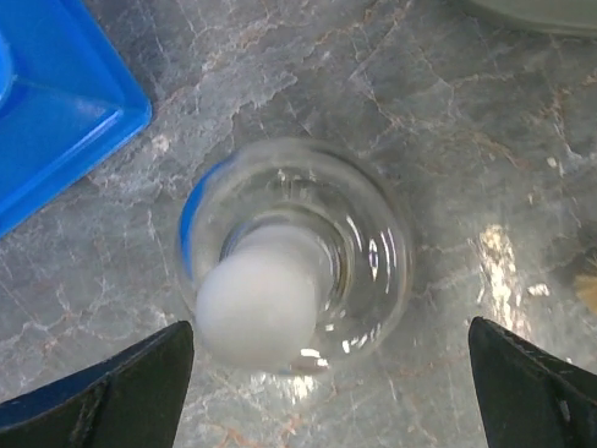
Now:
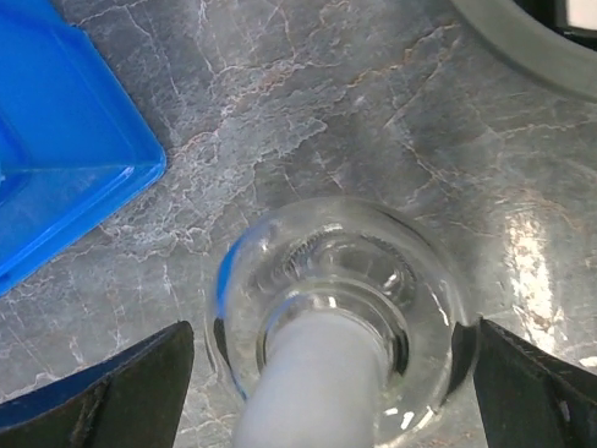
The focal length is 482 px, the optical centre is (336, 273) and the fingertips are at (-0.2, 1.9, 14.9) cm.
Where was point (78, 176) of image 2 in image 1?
[74, 108]
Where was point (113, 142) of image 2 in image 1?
[104, 82]
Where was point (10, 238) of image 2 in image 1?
[2, 176]
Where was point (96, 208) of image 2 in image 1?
[85, 153]
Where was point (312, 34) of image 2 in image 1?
out of view
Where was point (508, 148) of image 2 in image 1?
[457, 96]
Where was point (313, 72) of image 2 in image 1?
[285, 31]
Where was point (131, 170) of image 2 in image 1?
[120, 115]
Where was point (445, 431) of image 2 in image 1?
[410, 362]
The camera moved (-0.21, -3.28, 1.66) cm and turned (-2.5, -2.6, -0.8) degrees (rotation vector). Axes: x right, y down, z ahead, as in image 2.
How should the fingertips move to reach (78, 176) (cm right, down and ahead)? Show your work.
Same point in image 1: (74, 108)
Lens distortion: small
With the camera's turn undone = (74, 108) rotated by (2.5, 2.6, 0.8) degrees = (100, 85)
Parallax in y = 85 - 176 = -91 px
Pixels from centre = 85 - 273 = -188 px
Depth = (focal length * move down - pixels from centre * move ahead) / parallax = (482 * (-3.28) - (-188) * 1.66) / (-91) = (-1580.96 - (-312.08)) / (-91) = -1268.88 / (-91) = 13.9 cm
Right of the camera = (x - centre x) * depth / focal length = (78 - 336) * 13.9 / 482 = -7.4 cm
Down from the camera = (y - centre y) * depth / focal length = (176 - 273) * 13.9 / 482 = -2.8 cm
From the fingertips = (right, down, depth) - fingertips = (-7.4, -2.8, 13.9) - (-0.2, 1.9, 14.9) = (-7.2, -4.7, -1.0) cm
Between the fingers? no
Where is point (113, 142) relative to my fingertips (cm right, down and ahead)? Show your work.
Same point in image 1: (104, 82)
Lens distortion: small
With the camera's turn undone = (104, 82) rotated by (2.5, 2.6, 0.8) degrees = (129, 58)
Parallax in y = 58 - 142 = -84 px
Pixels from centre = 58 - 273 = -215 px
Depth = (focal length * move down - pixels from centre * move ahead) / parallax = (482 * (-3.28) - (-215) * 1.66) / (-84) = (-1580.96 - (-356.9)) / (-84) = -1224.06 / (-84) = 14.6 cm
Right of the camera = (x - centre x) * depth / focal length = (113 - 336) * 14.6 / 482 = -6.8 cm
Down from the camera = (y - centre y) * depth / focal length = (142 - 273) * 14.6 / 482 = -4.0 cm
From the fingertips = (right, down, depth) - fingertips = (-6.8, -4.0, 14.6) - (-0.2, 1.9, 14.9) = (-6.6, -5.9, -0.3) cm
Between the fingers? no
